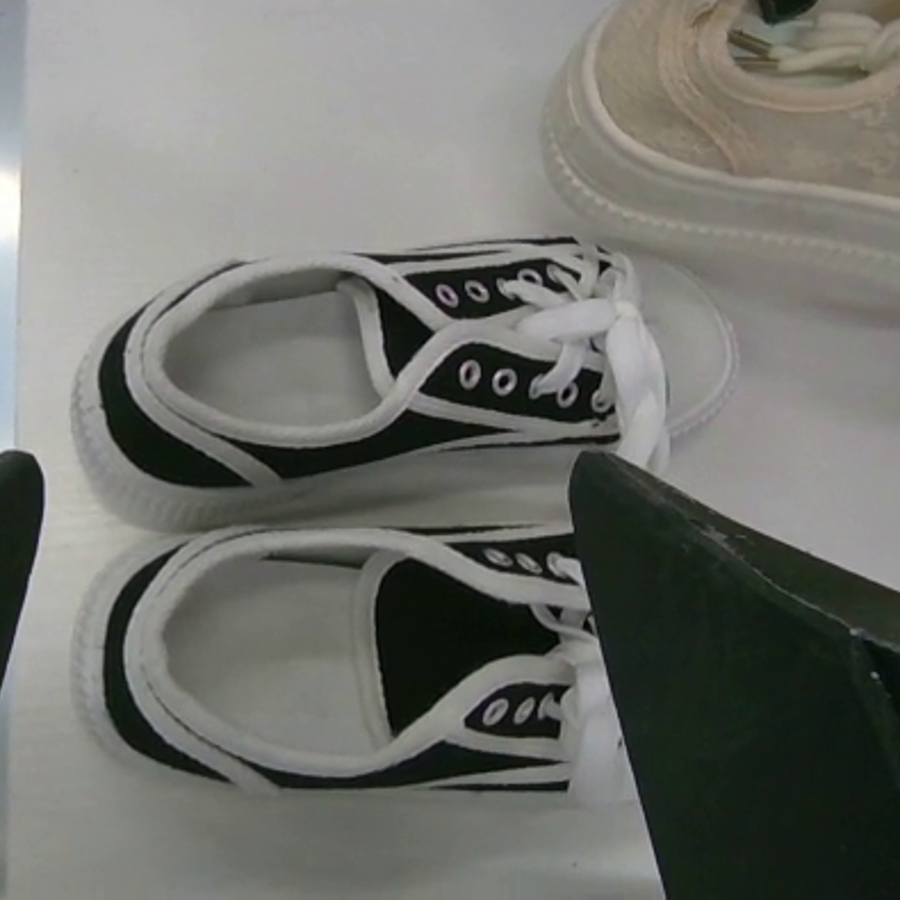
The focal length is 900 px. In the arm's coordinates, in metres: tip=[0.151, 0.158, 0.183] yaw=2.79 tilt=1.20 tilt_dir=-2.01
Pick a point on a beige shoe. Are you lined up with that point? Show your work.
Beige shoe: at (864, 146)
Where the gripper would land if it went straight down: (232, 547)
Gap right in the picture ≈ 0.179 m
Gap up in the picture ≈ 0.117 m
Picture right, in the arm's axes = (cos(yaw), sin(yaw)) = (cos(2.79), sin(2.79)) = (-0.939, 0.344)
Picture up, in the arm's axes = (-sin(yaw), cos(yaw)) = (-0.344, -0.939)
Move = gap right * picture right + gap up * picture up = 0.179 * (-0.939, 0.344) + 0.117 * (-0.344, -0.939) = (-0.208, -0.048) m
Target = tip + move = (0.151, 0.158) + (-0.208, -0.048) = (-0.057, 0.110) m
Distance to move = sqrt((-0.208)^2 + (-0.048)^2) = 0.213 m
Lined up (within 0.02 m)? 0.213 >= 0.02, so no
